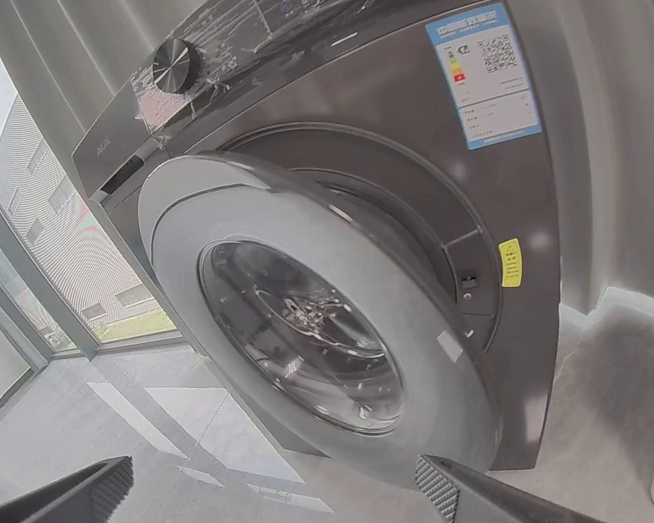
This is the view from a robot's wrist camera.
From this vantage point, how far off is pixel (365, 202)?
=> 32.0 cm.
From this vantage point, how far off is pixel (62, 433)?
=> 115.1 cm.
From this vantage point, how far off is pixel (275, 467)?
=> 68.3 cm.
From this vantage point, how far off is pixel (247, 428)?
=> 83.8 cm.
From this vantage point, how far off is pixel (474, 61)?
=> 22.1 cm.
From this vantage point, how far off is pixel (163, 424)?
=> 98.4 cm.
